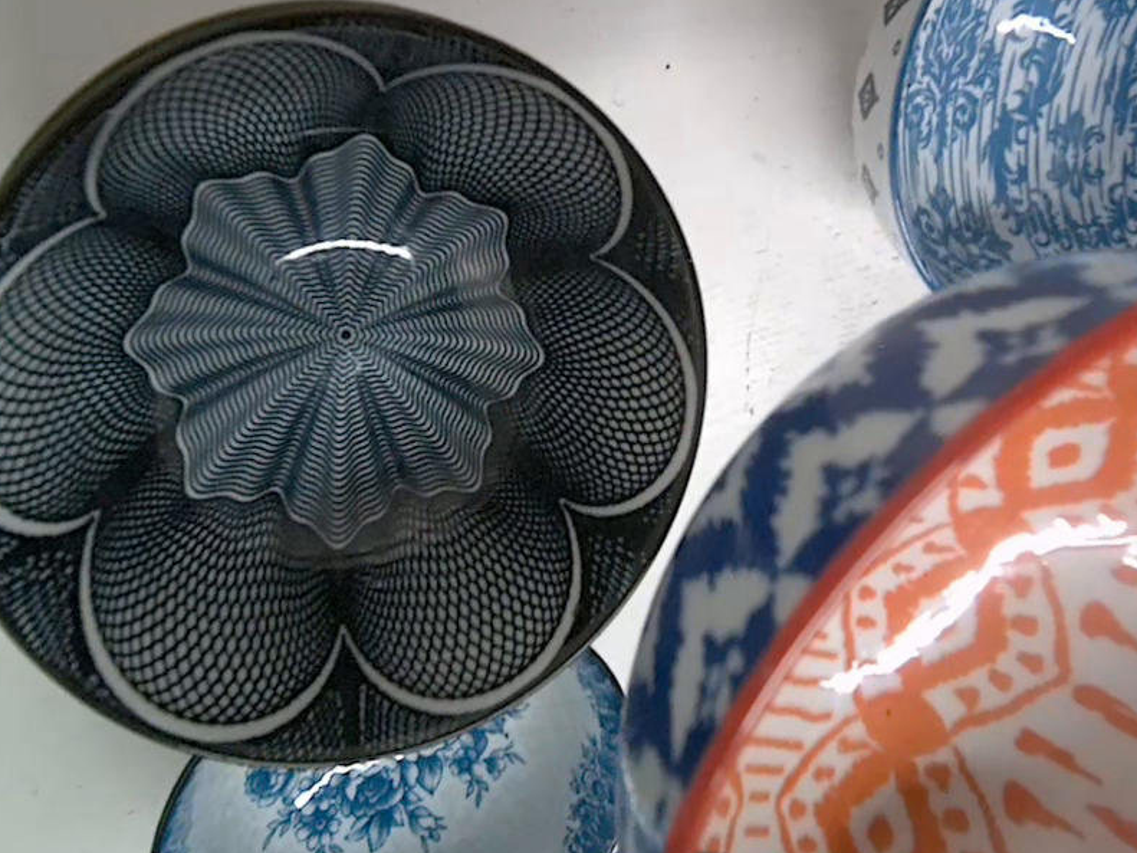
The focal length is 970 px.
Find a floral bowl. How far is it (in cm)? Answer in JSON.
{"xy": [321, 367], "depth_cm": 19.1}
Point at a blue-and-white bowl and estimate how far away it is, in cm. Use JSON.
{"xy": [1039, 85], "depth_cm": 30.5}
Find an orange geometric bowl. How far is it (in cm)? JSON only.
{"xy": [1077, 774], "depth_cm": 14.7}
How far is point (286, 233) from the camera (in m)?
0.180
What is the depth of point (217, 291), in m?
0.177
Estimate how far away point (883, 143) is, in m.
0.242
